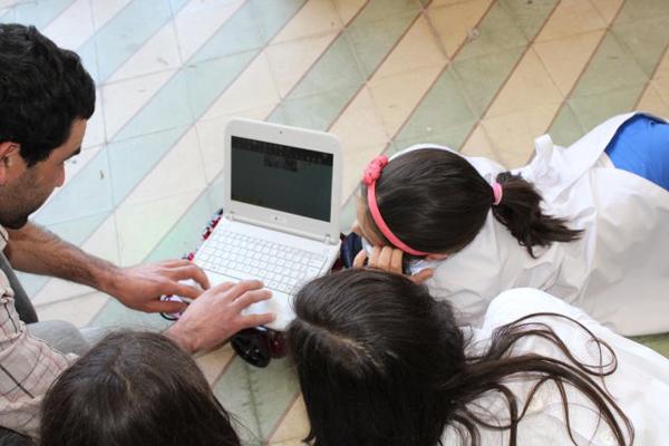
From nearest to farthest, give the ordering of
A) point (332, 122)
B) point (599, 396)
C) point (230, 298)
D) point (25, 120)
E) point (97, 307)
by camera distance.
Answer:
point (599, 396) < point (25, 120) < point (230, 298) < point (97, 307) < point (332, 122)

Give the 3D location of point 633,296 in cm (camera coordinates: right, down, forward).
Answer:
(67, 16, 135)

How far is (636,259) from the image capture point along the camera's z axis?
4.25 feet

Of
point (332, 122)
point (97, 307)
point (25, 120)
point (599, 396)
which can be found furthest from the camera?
point (332, 122)

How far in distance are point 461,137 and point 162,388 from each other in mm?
1304

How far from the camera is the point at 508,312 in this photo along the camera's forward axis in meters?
0.93

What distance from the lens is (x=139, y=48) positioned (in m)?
2.08

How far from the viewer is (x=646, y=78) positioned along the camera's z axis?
1812 mm

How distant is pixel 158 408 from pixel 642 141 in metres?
1.11

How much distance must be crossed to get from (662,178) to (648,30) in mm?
925

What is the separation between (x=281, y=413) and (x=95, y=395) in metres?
0.77

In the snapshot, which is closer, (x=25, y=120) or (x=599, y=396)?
(x=599, y=396)

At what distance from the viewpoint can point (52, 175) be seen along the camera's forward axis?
1.05 meters

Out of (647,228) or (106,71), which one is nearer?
(647,228)

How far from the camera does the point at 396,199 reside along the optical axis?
1.11m

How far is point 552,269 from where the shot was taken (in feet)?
3.98

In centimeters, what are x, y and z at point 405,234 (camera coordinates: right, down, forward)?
(13, 2, 113)

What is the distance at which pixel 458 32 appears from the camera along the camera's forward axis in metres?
2.00

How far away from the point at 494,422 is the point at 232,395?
0.76 meters

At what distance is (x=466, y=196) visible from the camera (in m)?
1.11

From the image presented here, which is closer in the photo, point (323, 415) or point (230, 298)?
point (323, 415)

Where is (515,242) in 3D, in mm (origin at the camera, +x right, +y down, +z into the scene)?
(366, 39, 1220)

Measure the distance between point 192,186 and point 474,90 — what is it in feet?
2.94
